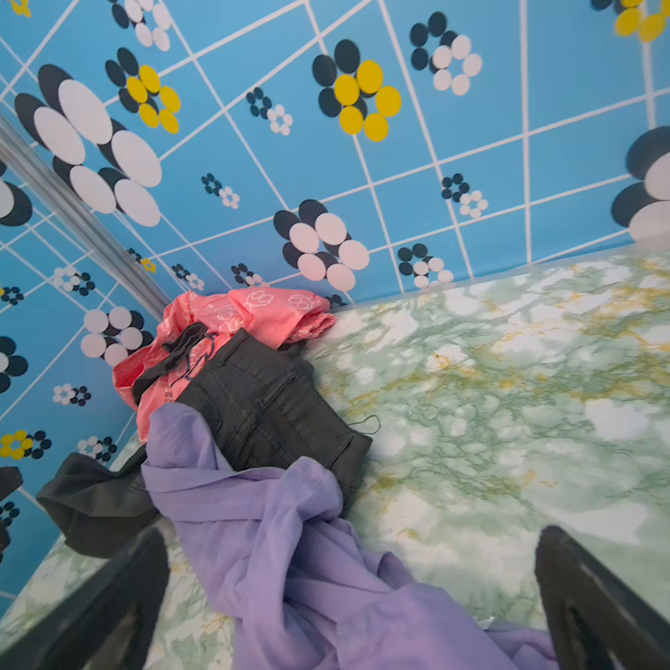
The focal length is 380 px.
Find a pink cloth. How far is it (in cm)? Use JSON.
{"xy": [279, 315], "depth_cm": 60.2}
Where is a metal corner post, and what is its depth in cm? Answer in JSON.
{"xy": [128, 270], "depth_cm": 83.4}
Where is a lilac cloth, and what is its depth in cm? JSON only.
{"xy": [332, 612], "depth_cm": 29.1}
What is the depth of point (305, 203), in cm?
61.2
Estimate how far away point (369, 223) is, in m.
0.600
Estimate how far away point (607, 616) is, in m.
0.065
